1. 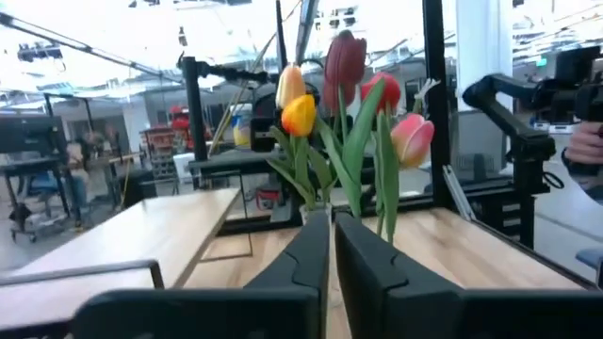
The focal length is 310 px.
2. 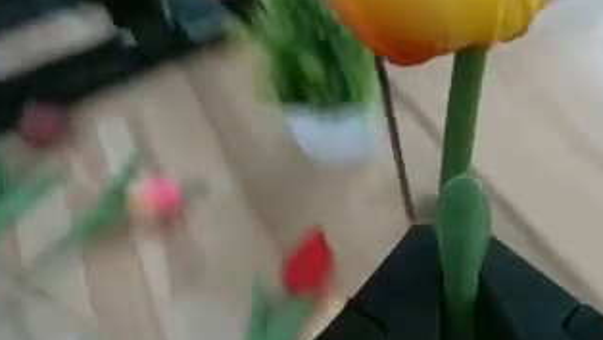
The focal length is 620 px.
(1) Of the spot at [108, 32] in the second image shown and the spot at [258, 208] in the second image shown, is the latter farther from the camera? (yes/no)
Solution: no
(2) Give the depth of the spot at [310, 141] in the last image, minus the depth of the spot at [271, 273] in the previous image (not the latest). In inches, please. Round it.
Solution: 18
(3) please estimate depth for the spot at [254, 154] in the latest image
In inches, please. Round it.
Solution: 22
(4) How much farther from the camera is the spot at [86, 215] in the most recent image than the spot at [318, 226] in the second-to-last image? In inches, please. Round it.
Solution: 18
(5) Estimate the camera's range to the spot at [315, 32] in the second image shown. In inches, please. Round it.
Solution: 17
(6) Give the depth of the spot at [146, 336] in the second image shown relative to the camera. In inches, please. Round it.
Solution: 18
